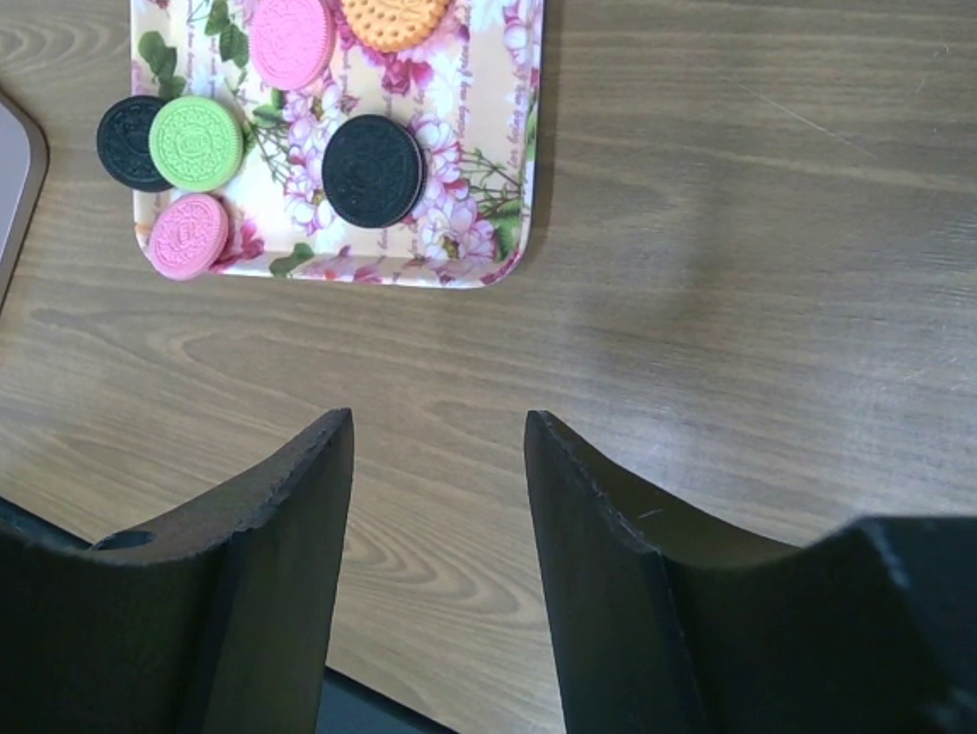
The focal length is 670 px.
Measuring in pixels up from the bottom edge of the photo, is the black cookie located at <373, 162> at a greater height than the pink cookie located at <293, 22>? No.
Sweeping upward from the bottom border of the picture, would the black cookie located at <373, 162> be reached after the pink cookie located at <293, 22>? No.
Would the pink cookie located at <293, 22> be in the half of this photo touching the neighbouring image if the neighbour went on the right? No.
